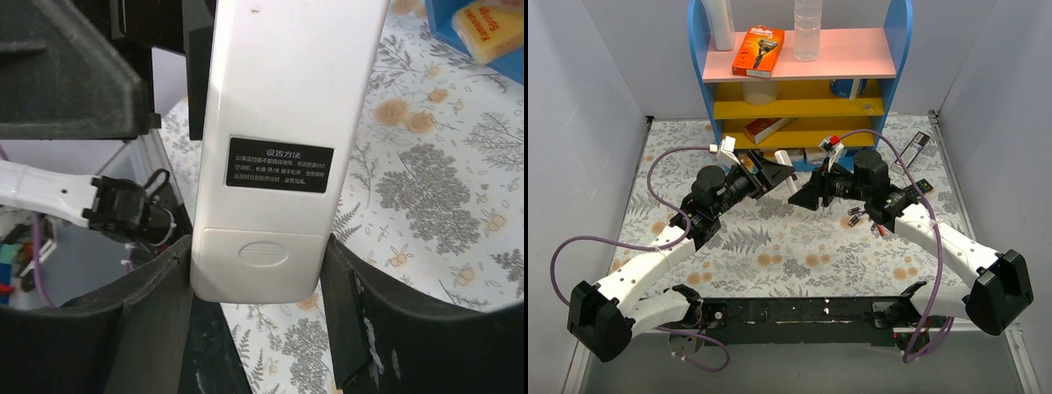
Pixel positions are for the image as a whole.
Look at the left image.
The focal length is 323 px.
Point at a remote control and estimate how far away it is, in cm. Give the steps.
Location: (286, 99)
Edge pixels: (203, 140), (350, 156)
Size in the image = √((350 − 203)² + (156 − 140)²) = 148 px
Real size ≈ 5.1 cm
Depth = focal length × real size / size in the image = 323 × 5.1 / 148 = 11.1 cm
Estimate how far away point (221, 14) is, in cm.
9.5
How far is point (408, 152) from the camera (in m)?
0.378
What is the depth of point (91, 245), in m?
0.681
